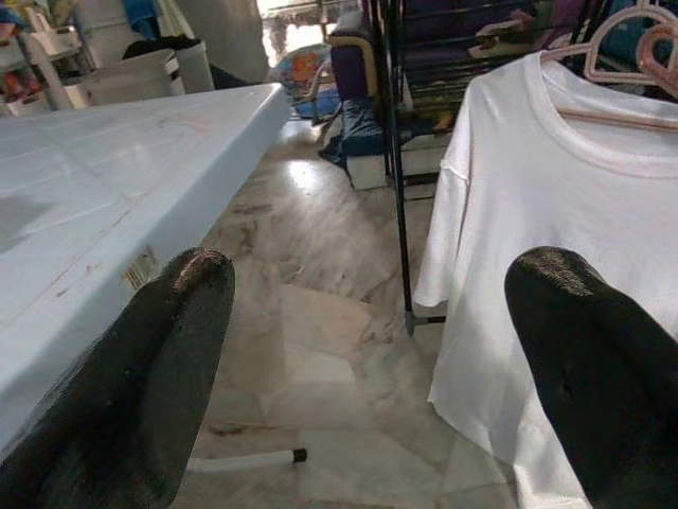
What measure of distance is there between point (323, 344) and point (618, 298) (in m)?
1.136

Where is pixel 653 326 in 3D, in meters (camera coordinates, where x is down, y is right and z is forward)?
(0.011, 0.049, 0.068)

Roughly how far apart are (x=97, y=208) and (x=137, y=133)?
190mm

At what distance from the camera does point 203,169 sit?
0.354 metres

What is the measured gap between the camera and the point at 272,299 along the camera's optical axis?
1355 mm

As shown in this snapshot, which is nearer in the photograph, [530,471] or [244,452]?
[530,471]

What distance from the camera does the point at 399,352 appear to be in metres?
1.120

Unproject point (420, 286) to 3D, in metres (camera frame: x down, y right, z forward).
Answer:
(0.059, 0.143, 0.791)

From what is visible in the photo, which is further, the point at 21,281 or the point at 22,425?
the point at 21,281

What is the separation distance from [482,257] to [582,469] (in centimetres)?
64.3

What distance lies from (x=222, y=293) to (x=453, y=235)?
64.1cm

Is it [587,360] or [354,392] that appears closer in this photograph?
[587,360]

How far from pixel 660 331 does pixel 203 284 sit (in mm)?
78

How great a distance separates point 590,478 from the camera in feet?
0.241

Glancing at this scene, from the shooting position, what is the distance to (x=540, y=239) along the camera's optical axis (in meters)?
0.599

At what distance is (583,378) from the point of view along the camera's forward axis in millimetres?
74

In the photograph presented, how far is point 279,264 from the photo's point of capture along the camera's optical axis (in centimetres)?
149.4

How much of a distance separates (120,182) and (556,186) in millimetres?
496

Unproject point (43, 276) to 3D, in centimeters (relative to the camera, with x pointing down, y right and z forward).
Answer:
(1.2, -16.7, 24.0)

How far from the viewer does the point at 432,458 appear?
886mm

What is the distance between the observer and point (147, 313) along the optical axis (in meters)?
0.071

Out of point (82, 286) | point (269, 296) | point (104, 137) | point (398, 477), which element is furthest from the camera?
point (269, 296)

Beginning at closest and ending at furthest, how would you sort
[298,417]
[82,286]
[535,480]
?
[82,286] → [535,480] → [298,417]
